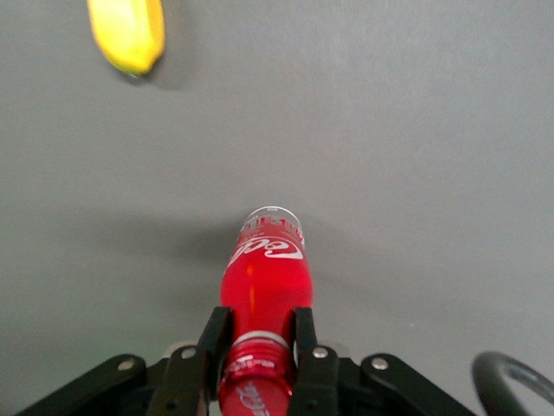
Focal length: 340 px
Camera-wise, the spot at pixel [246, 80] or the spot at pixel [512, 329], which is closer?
The spot at pixel [246, 80] is the nearer one.
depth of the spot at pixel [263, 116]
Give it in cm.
29.5 cm or so.
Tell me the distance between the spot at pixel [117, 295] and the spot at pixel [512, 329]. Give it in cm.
It comes to 40.4 cm.
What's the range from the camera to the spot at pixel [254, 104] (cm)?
It's roughly 29.2 cm from the lens.
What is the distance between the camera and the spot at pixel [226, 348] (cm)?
It's about 13.9 cm away.
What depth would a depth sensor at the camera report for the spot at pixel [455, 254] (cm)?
32.6 cm, roughly.
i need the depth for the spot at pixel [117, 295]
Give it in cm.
It's about 33.7 cm away.
